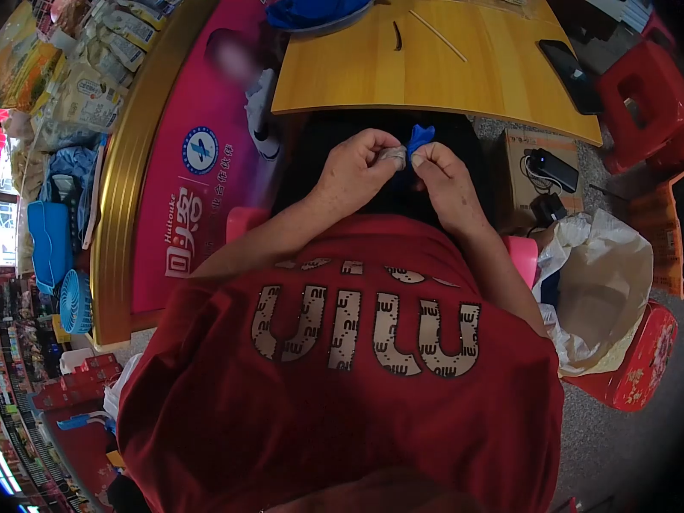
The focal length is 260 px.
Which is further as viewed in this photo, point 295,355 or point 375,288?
point 375,288

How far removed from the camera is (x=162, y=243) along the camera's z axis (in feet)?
1.211

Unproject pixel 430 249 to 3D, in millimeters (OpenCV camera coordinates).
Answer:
(89, -7, 253)

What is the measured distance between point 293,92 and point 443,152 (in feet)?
0.969

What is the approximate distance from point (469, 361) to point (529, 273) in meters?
0.224

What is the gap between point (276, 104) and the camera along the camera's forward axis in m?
0.400

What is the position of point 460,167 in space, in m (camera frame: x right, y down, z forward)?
(0.124, -0.091, 0.243)

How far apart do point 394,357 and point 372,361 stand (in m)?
0.014

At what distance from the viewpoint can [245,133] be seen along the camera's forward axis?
0.501 meters

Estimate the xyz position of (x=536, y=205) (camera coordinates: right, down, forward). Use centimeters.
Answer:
(53.4, -13.0, 56.3)

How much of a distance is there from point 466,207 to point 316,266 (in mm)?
162

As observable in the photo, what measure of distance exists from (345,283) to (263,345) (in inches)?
2.78

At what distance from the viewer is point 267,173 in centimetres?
62.6

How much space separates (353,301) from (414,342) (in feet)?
0.162

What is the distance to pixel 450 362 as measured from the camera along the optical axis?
0.151m

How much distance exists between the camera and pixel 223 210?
501 millimetres

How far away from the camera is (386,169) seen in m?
0.261

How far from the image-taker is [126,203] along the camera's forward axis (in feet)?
0.885

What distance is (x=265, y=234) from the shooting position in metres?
0.268
